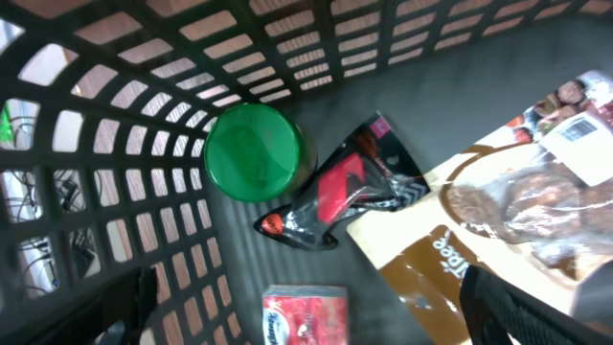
Would you say the green-lidded jar is left or right of the gripper?
=> Left.
Robot self-check: advance 18cm in gripper direction; still short of the green-lidded jar? True or false?
=> False.
